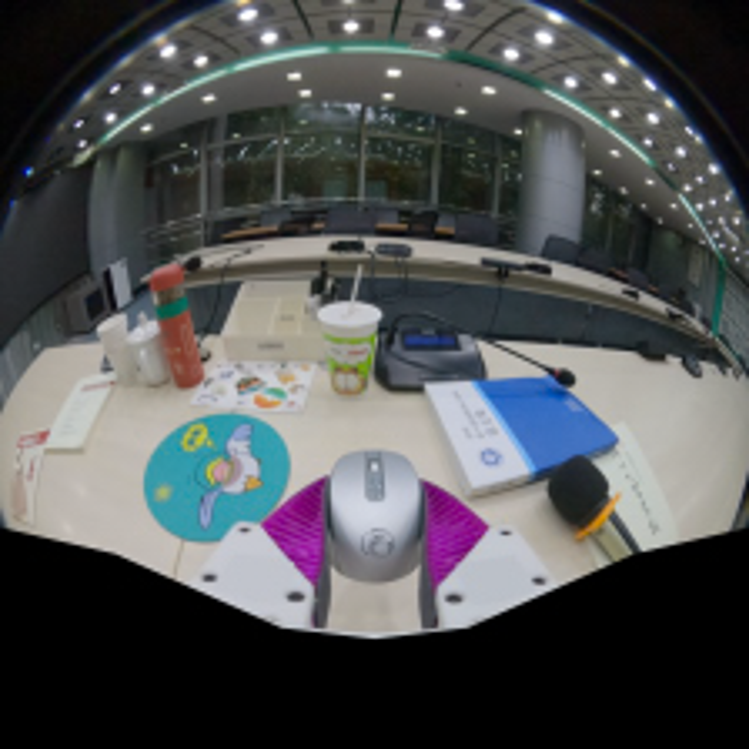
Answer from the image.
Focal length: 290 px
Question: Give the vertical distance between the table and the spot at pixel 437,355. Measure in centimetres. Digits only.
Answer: 4.1

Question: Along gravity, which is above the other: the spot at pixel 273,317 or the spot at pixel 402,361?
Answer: spot at pixel 273,317

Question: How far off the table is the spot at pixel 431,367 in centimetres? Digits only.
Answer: 3.3

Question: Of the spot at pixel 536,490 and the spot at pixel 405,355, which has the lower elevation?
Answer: spot at pixel 536,490

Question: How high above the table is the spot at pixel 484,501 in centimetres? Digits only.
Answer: 0.0

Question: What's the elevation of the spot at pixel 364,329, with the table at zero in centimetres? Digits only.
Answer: 12.7

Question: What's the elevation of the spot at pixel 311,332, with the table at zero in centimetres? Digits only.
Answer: 5.7

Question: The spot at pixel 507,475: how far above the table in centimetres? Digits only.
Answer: 2.9

